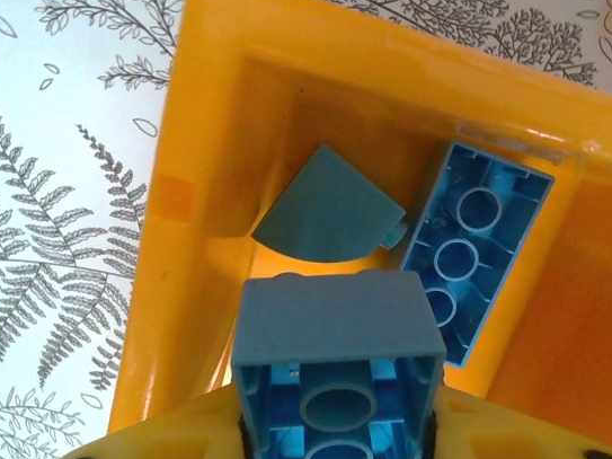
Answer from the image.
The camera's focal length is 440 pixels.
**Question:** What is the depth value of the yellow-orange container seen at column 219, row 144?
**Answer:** 7.3cm

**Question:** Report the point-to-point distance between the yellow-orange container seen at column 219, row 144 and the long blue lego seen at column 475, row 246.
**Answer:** 8.8cm

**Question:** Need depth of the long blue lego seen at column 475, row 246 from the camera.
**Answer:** 12.9cm

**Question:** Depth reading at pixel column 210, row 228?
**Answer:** 8.2cm

